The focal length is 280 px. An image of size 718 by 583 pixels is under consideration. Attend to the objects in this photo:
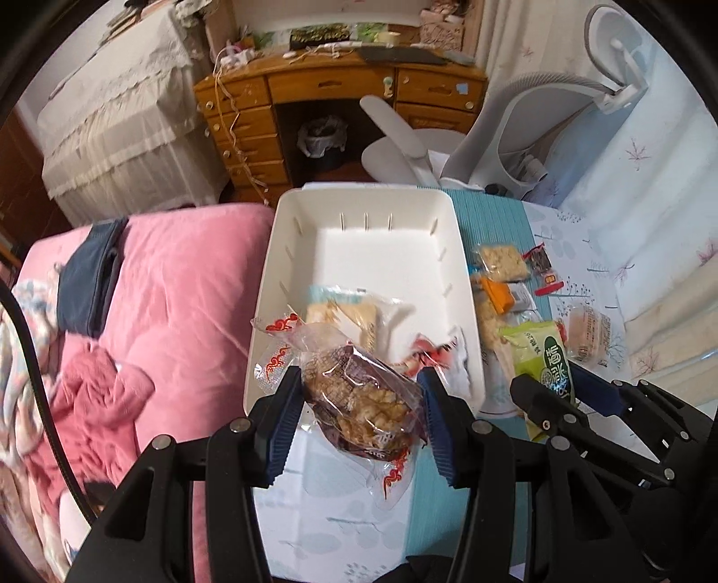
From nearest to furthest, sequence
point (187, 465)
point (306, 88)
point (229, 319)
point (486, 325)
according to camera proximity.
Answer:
1. point (187, 465)
2. point (486, 325)
3. point (229, 319)
4. point (306, 88)

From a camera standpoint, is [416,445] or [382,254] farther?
[382,254]

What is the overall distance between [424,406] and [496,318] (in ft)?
0.958

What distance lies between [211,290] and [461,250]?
0.512m

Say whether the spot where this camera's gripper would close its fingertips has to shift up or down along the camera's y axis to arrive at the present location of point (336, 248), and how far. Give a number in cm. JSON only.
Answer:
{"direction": "up", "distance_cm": 12.3}

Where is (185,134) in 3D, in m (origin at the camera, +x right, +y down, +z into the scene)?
(-0.788, -0.782, 0.907)

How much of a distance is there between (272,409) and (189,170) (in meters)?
1.417

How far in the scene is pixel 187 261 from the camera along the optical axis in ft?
1.904

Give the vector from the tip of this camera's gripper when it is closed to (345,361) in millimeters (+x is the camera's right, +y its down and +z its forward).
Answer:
(-4, -12, -20)

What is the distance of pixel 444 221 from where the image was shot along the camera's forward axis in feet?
1.254

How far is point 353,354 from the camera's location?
112mm

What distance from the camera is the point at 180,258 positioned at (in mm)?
585

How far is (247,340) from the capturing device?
592 mm

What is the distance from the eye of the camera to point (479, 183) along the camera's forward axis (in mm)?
563

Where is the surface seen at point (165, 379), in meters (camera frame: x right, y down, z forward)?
(-0.412, 0.162, 0.475)

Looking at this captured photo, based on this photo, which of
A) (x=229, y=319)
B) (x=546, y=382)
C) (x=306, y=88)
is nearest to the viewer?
(x=546, y=382)

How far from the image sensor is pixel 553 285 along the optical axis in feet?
1.273

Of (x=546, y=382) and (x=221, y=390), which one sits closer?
(x=546, y=382)

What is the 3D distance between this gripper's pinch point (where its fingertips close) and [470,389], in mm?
190

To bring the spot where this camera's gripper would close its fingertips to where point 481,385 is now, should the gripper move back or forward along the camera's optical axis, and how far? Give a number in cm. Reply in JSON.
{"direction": "forward", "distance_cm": 12.4}

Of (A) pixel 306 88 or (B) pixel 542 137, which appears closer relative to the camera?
(B) pixel 542 137

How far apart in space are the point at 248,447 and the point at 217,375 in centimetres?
52.0

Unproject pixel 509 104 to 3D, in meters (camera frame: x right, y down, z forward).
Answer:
(0.245, -0.321, 0.305)

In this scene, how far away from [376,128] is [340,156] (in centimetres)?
27.0

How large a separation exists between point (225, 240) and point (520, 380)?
65.4 cm

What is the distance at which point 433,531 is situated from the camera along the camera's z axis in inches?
10.10

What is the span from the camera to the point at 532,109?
333 millimetres
